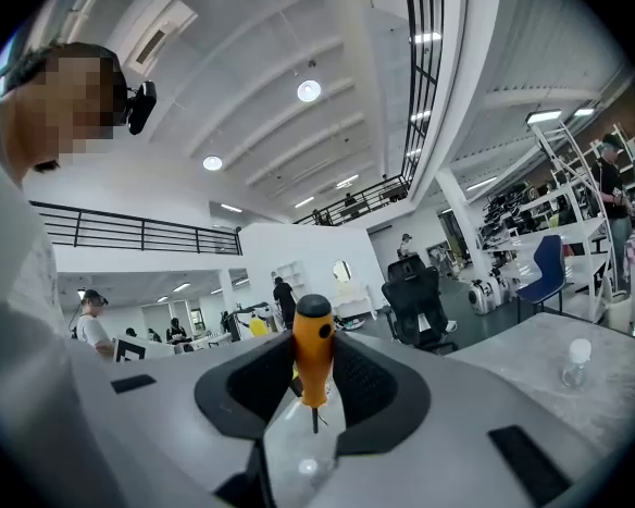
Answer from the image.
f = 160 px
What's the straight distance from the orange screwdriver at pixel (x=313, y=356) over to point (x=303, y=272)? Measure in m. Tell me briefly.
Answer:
Best guess: 4.27 meters.
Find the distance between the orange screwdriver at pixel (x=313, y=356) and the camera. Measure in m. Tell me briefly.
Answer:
Roughly 0.10 meters from the viewpoint.
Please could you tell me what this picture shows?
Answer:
It shows a wide-angle view of a gripper grasping a screwdriver at a table, with people, chairs and shelving in a spacious white room behind it.
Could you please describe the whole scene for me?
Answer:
A black gripper holds an orange and black screwdriver upright above a pale tabletop in a large, bright indoor space. Several people are around the room, including one close by on the left whose face is pixelated, and there are office chairs, a ladder and shelves on the right. Above, there is a white ceiling with round and long lights, and an upper level with black railings.
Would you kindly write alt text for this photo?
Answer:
A black gripper holding an orange and black screwdriver over a table in a bright, high-ceilinged workspace.
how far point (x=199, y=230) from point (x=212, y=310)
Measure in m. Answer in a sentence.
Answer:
They're about 4.16 meters apart.
